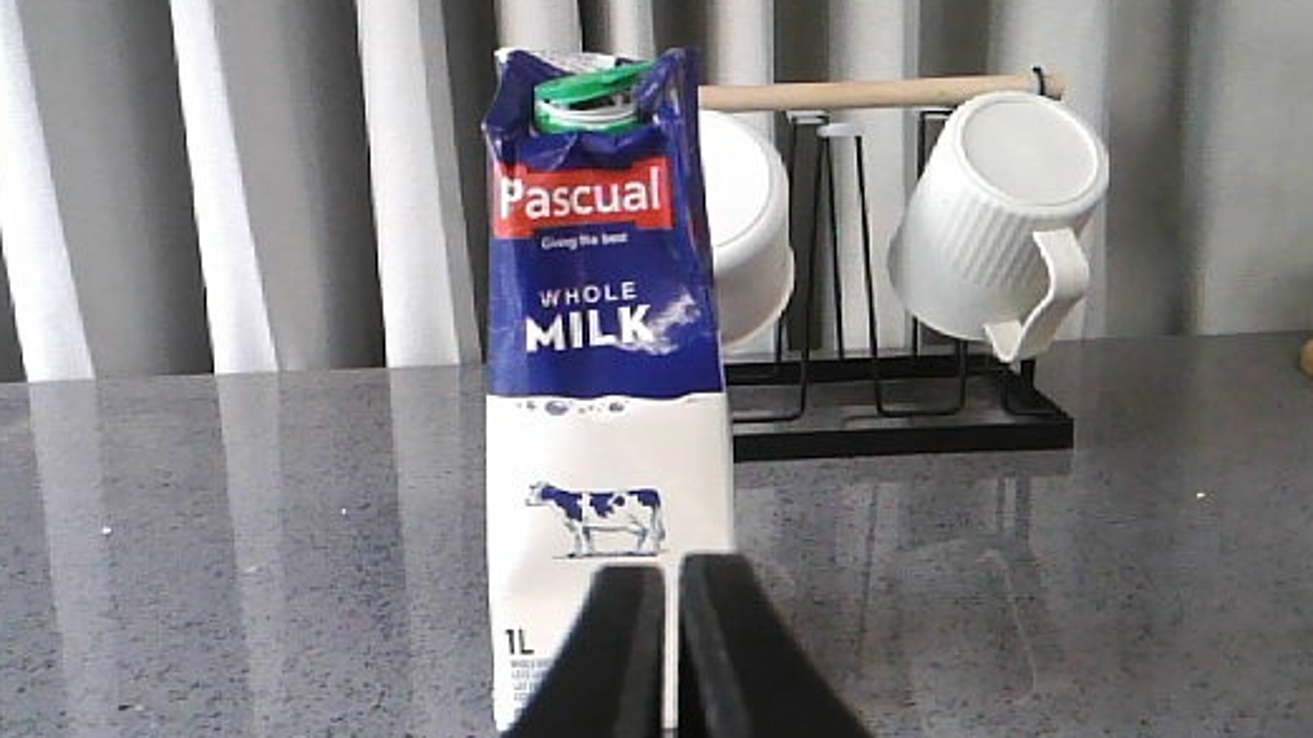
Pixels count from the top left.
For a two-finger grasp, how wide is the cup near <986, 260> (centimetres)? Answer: My estimate is 8.2 cm.
